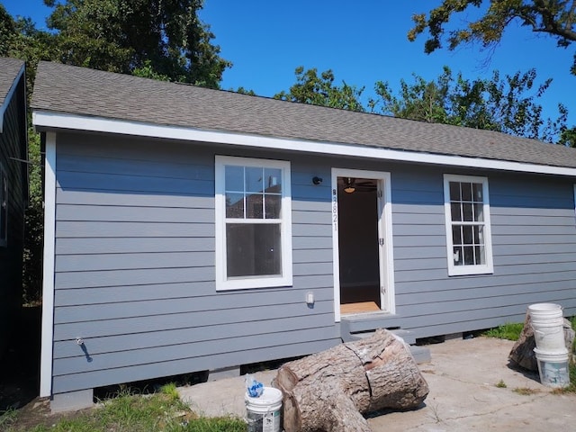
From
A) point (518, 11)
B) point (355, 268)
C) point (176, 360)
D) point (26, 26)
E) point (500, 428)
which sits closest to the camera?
point (500, 428)

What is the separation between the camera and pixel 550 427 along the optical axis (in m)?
3.35

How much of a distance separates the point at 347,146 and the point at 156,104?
235 centimetres

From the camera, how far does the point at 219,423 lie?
3334mm

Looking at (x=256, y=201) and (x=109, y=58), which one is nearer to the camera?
(x=256, y=201)

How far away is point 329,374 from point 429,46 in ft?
59.2

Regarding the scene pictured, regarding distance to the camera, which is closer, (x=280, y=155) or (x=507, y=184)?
(x=280, y=155)

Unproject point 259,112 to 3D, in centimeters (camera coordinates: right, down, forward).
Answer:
(-40, -146, 604)

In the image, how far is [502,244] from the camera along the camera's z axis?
22.9 ft

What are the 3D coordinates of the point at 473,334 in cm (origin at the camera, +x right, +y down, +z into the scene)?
(294, 187, 675)

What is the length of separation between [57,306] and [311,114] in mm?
4674

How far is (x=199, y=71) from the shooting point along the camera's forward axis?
61.5 feet

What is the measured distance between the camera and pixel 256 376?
472 centimetres

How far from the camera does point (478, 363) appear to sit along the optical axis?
5211 millimetres

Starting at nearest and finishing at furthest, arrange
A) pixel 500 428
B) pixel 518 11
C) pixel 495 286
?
pixel 500 428 → pixel 495 286 → pixel 518 11

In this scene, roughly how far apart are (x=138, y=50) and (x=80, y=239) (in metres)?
16.1

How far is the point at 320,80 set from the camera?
968 inches

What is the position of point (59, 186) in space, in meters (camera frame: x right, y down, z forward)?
(-2.15, -0.28, 4.02)

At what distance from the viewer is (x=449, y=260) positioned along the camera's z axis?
21.1ft

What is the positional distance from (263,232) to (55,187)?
2238mm

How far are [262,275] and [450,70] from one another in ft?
70.0

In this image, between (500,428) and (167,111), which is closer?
(500,428)

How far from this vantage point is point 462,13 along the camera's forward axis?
17.1 m
